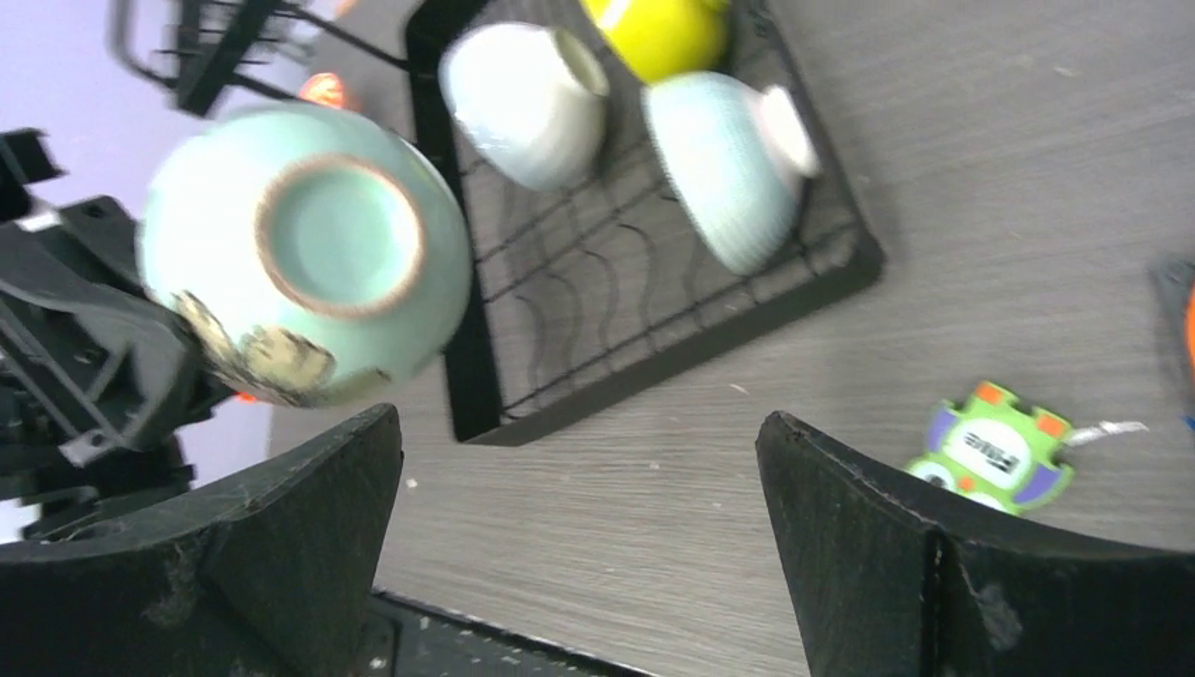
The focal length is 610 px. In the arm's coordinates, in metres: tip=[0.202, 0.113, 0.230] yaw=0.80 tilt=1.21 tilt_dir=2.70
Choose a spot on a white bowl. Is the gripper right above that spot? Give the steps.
White bowl: at (524, 85)
Going straight down, the gripper lands at: (861, 452)
Gap right in the image: about -0.142 m
Gap up in the image: about 0.221 m
Image right, in the arm's axes = (cos(yaw), sin(yaw)) = (cos(0.80), sin(0.80)) = (0.697, 0.717)
Image up, in the arm's axes = (-sin(yaw), cos(yaw)) = (-0.717, 0.697)
Move = gap right * image right + gap up * image up = -0.142 * (0.697, 0.717) + 0.221 * (-0.717, 0.697) = (-0.257, 0.052) m
Goal = tip + move = (0.202, 0.113) + (-0.257, 0.052) = (-0.055, 0.165) m
Length of the move = sqrt((-0.257)^2 + 0.052^2) = 0.262 m
Lined up (within 0.02 m)? 0.262 >= 0.02, so no
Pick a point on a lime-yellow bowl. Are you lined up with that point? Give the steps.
Lime-yellow bowl: at (665, 35)
Going straight down, the gripper lands at: (861, 452)
Gap right in the image: about -0.055 m
Gap up in the image: about 0.224 m
Image right, in the arm's axes = (cos(yaw), sin(yaw)) = (cos(0.80), sin(0.80)) = (0.697, 0.717)
Image up, in the arm's axes = (-sin(yaw), cos(yaw)) = (-0.717, 0.697)
Move = gap right * image right + gap up * image up = -0.055 * (0.697, 0.717) + 0.224 * (-0.717, 0.697) = (-0.199, 0.117) m
Goal = tip + move = (0.202, 0.113) + (-0.199, 0.117) = (0.003, 0.230) m
Length of the move = sqrt((-0.199)^2 + 0.117^2) = 0.231 m
Lined up (within 0.02 m)? 0.231 >= 0.02, so no
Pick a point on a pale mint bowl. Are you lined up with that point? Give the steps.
Pale mint bowl: at (736, 154)
Going straight down, the gripper lands at: (861, 452)
Gap right in the image: about -0.012 m
Gap up in the image: about 0.130 m
Image right, in the arm's axes = (cos(yaw), sin(yaw)) = (cos(0.80), sin(0.80)) = (0.697, 0.717)
Image up, in the arm's axes = (-sin(yaw), cos(yaw)) = (-0.717, 0.697)
Move = gap right * image right + gap up * image up = -0.012 * (0.697, 0.717) + 0.130 * (-0.717, 0.697) = (-0.102, 0.082) m
Goal = tip + move = (0.202, 0.113) + (-0.102, 0.082) = (0.100, 0.195) m
Length of the move = sqrt((-0.102)^2 + 0.082^2) = 0.131 m
Lined up (within 0.02 m)? 0.131 >= 0.02, so no
